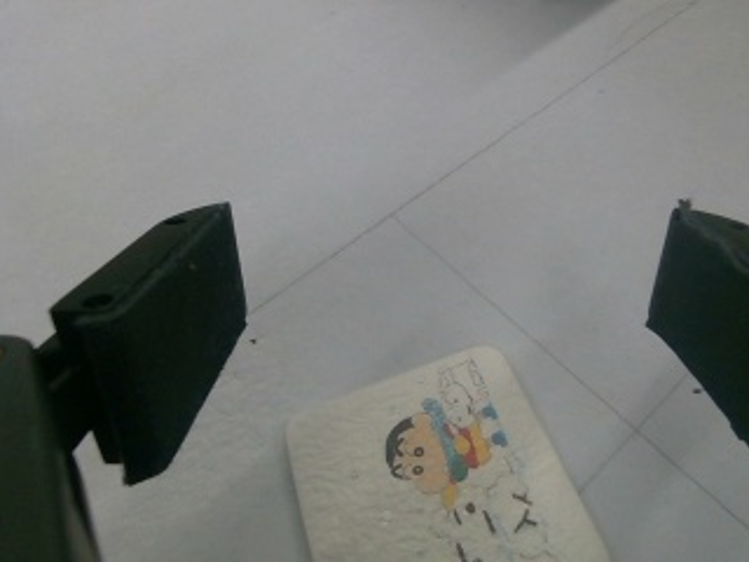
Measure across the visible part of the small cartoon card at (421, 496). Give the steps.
Actual size ≈ 5.8 cm
Opposite edges: (310, 537), (552, 449)
Size in pixels = √((552 - 310)² + (537 - 449)²) = 258 px
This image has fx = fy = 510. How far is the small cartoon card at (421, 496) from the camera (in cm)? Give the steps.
Distance = focal length × actual size / size in pixels = 510 × 5.8 / 258 = 11.5 cm
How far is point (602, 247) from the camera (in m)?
0.152
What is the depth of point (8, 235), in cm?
17.2
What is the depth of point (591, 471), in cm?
11.9
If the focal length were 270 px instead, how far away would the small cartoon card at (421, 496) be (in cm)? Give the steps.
Distance = focal length × actual size / size in pixels = 270 × 5.8 / 258 = 6.1 cm
